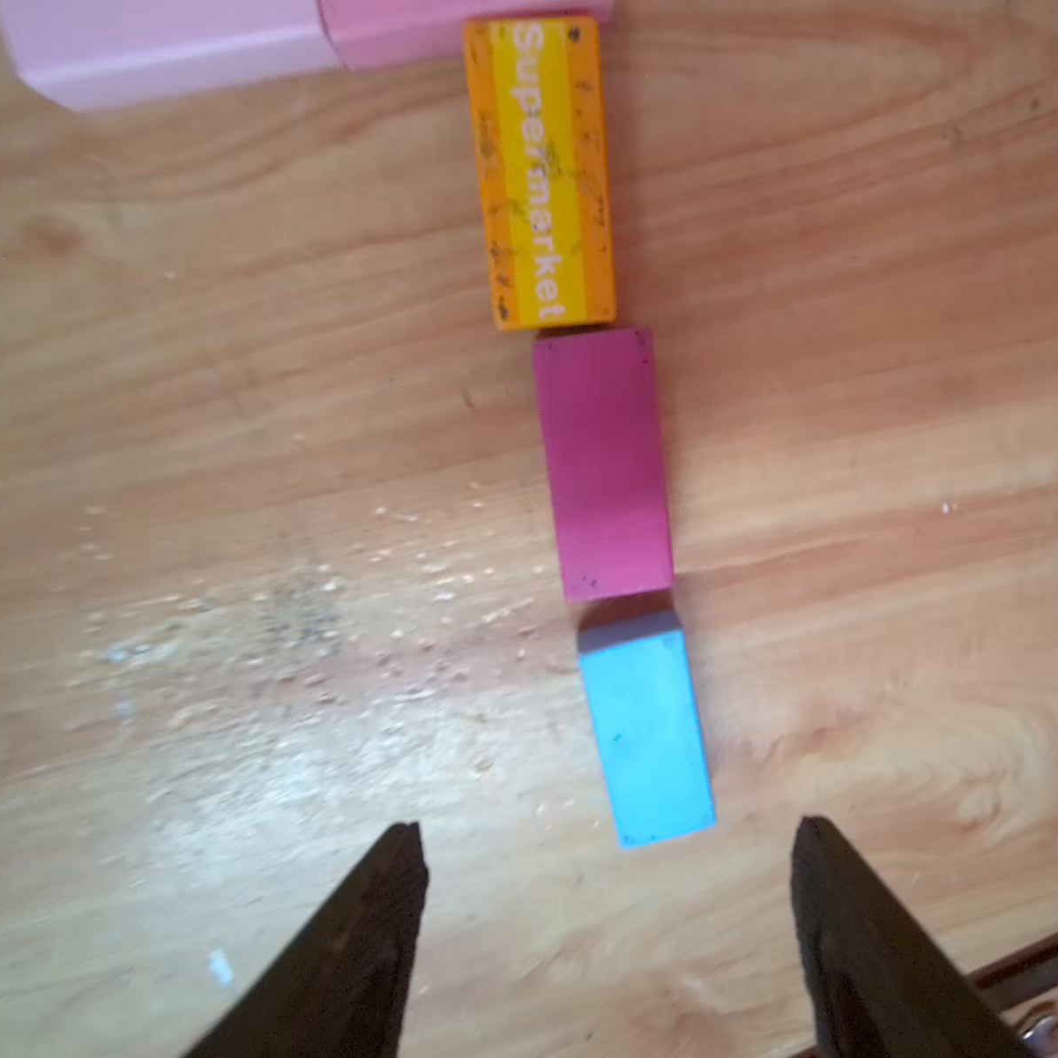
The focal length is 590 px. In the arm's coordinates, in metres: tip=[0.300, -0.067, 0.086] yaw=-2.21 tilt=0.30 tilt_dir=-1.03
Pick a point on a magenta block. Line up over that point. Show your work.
Magenta block: pixel (604, 464)
Going straight down, the gripper lands at: (589, 677)
Offset right in the image: about 0.003 m
Offset up in the image: about 0.052 m
Image right, in the arm's axes = (cos(yaw), sin(yaw)) = (cos(-2.21), sin(-2.21)) = (-0.597, -0.803)
Image up, in the arm's axes = (-sin(yaw), cos(yaw)) = (0.803, -0.597)
Move = offset right * image right + offset up * image up = 0.003 * (-0.597, -0.803) + 0.052 * (0.803, -0.597) = (0.040, -0.033) m
New position = tip + move = (0.300, -0.067) + (0.040, -0.033) = (0.340, -0.100) m
Distance to move = sqrt(0.040^2 + (-0.033)^2) = 0.052 m
Already lined up (within 0.02 m)? 0.052 >= 0.02, so no
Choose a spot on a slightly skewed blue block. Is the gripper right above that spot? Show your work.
Slightly skewed blue block: pixel (648, 737)
Going straight down, the gripper lands at: (589, 677)
Offset right in the image: about 0.017 m
Offset up in the image: about -0.017 m
Image right, in the arm's axes = (cos(yaw), sin(yaw)) = (cos(-2.21), sin(-2.21)) = (-0.597, -0.803)
Image up, in the arm's axes = (-sin(yaw), cos(yaw)) = (0.803, -0.597)
Move = offset right * image right + offset up * image up = 0.017 * (-0.597, -0.803) + (-0.017) * (0.803, -0.597) = (-0.024, -0.004) m
New position = tip + move = (0.300, -0.067) + (-0.024, -0.004) = (0.276, -0.071) m
Distance to move = sqrt((-0.024)^2 + (-0.004)^2) = 0.024 m
Lined up (within 0.02 m)? 0.024 >= 0.02, so no
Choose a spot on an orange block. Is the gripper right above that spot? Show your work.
Orange block: pixel (542, 175)
Going straight down, the gripper lands at: (589, 677)
Offset right in the image: about -0.010 m
Offset up in the image: about 0.112 m
Image right, in the arm's axes = (cos(yaw), sin(yaw)) = (cos(-2.21), sin(-2.21)) = (-0.597, -0.803)
Image up, in the arm's axes = (-sin(yaw), cos(yaw)) = (0.803, -0.597)
Move = offset right * image right + offset up * image up = -0.010 * (-0.597, -0.803) + 0.112 * (0.803, -0.597) = (0.096, -0.059) m
New position = tip + move = (0.300, -0.067) + (0.096, -0.059) = (0.396, -0.126) m
Distance to move = sqrt(0.096^2 + (-0.059)^2) = 0.113 m
Lined up (within 0.02 m)? 0.113 >= 0.02, so no
